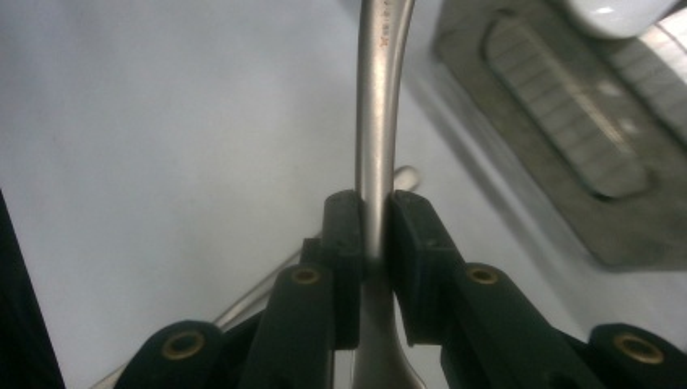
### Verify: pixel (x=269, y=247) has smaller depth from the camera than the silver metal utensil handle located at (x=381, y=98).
nope

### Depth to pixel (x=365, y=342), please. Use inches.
approximately 3.5 inches

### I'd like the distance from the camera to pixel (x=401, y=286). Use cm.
approximately 8.2 centimeters

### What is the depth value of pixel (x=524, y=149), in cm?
approximately 16.7 centimeters

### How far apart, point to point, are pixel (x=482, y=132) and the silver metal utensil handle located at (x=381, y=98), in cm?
approximately 11.2 centimeters

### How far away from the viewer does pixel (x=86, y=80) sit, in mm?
approximately 202 millimeters

